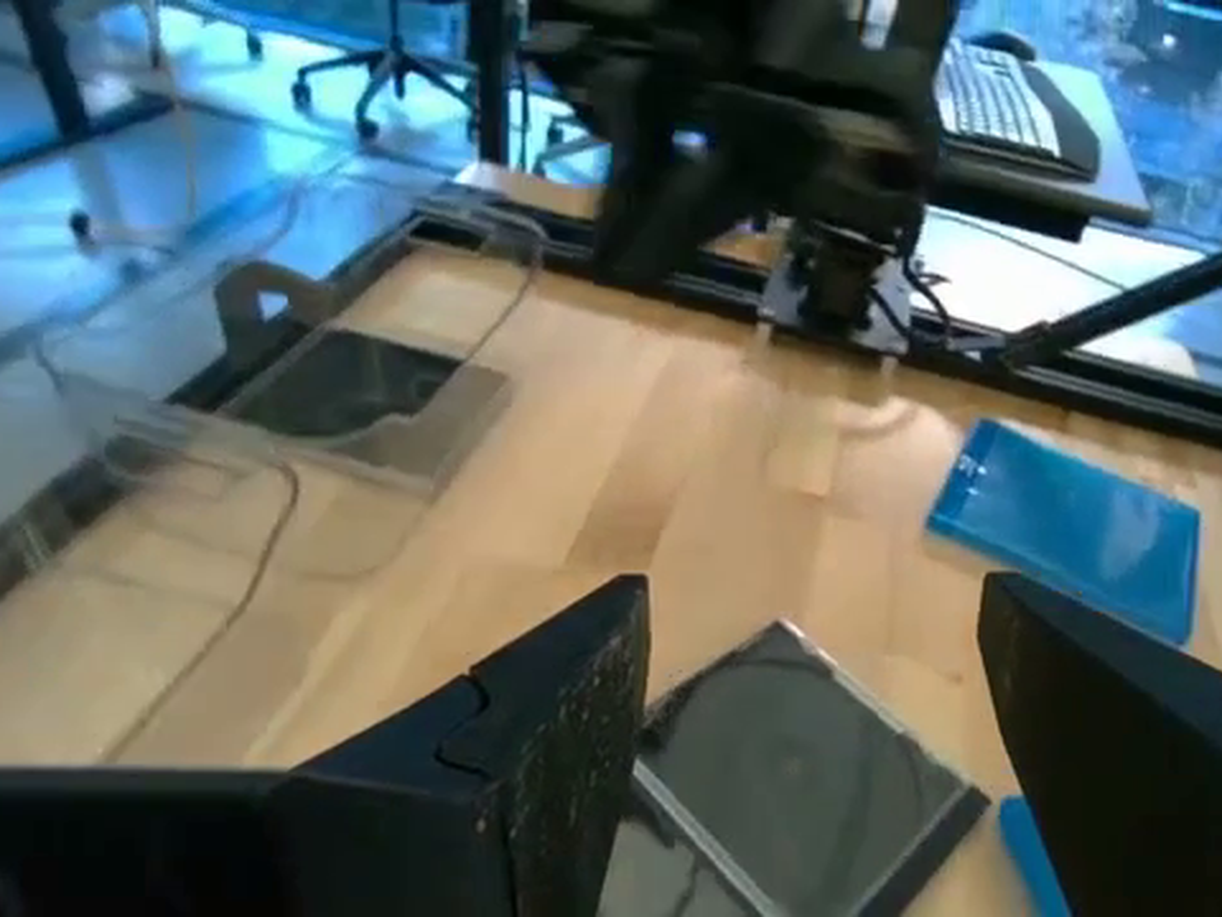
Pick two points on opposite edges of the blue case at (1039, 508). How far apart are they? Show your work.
Real span ~ 17.5 cm
Endpoints: (952, 467), (1196, 582)
Apparent span = sqrt((1196 - 952)**2 + (582 - 467)**2) = 270 px
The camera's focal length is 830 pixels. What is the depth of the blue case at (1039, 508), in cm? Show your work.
Distance = focal length * real span / apparent span = 830 * 17.5 / 270 = 53.8 cm
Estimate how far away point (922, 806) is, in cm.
39.1
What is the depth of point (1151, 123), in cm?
315.2
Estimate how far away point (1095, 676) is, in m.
0.08
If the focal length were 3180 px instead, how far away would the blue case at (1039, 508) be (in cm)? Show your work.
Distance = focal length * real span / apparent span = 3180 * 17.5 / 270 = 206.1 cm
